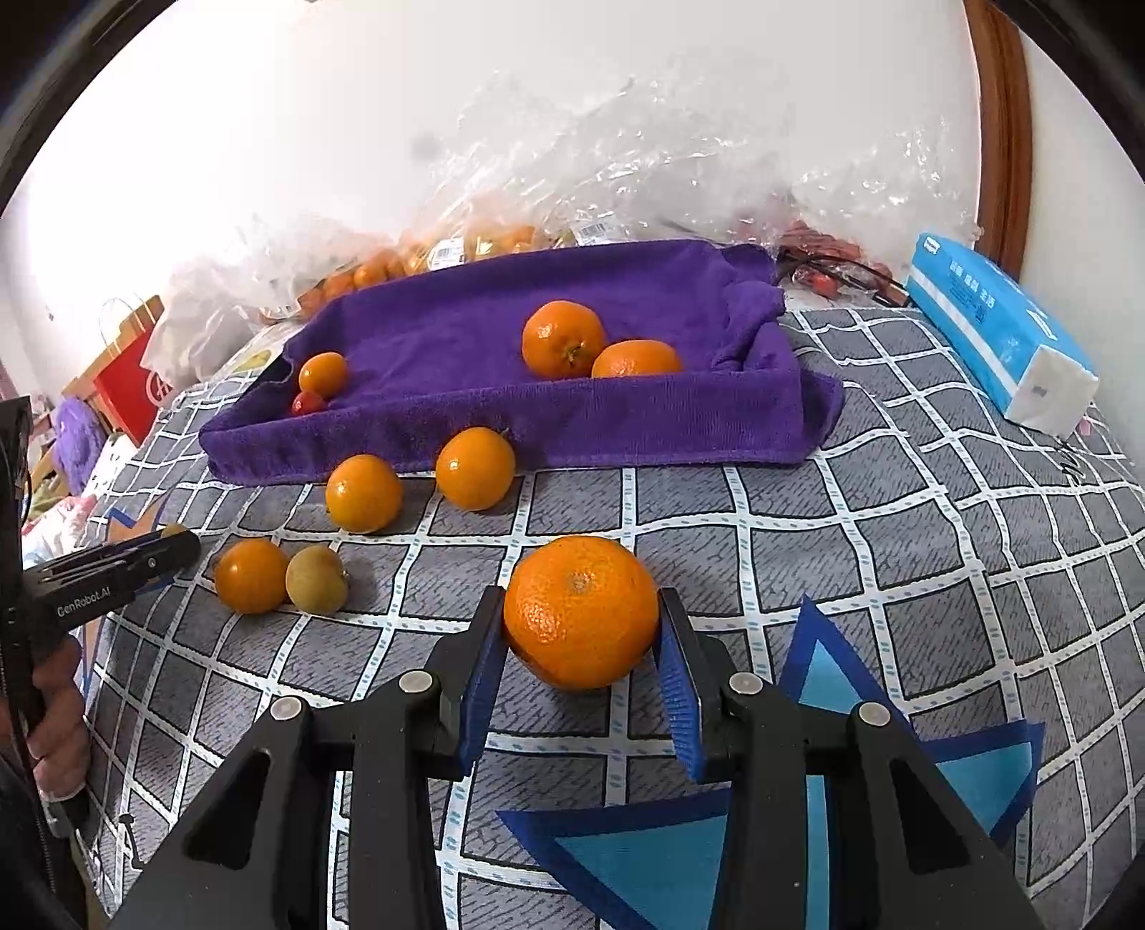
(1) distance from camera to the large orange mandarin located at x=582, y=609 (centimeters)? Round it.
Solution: 10 centimeters, roughly.
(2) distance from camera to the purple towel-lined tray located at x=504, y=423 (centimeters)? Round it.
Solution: 18 centimeters, roughly.
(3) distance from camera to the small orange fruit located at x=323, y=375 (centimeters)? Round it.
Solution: 25 centimeters, roughly.
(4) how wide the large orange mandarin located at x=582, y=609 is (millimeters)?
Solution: 37 millimeters
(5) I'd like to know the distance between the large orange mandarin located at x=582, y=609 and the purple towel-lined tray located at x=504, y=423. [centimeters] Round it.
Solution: 10 centimeters
